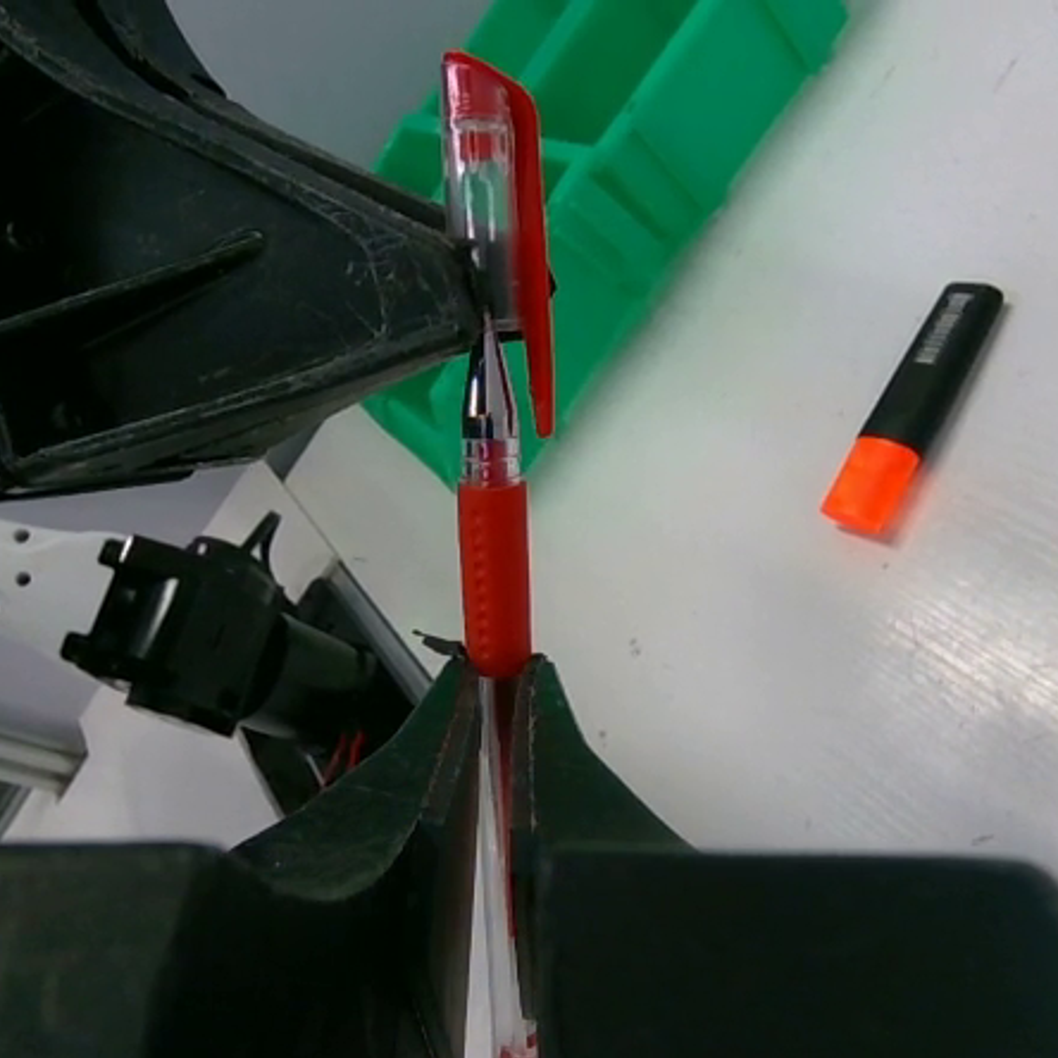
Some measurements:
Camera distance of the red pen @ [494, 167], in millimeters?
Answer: 122 mm
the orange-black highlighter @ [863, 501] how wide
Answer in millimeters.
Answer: 25 mm
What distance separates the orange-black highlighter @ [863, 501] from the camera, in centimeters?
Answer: 34.5 cm
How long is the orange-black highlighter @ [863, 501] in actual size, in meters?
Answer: 0.106 m
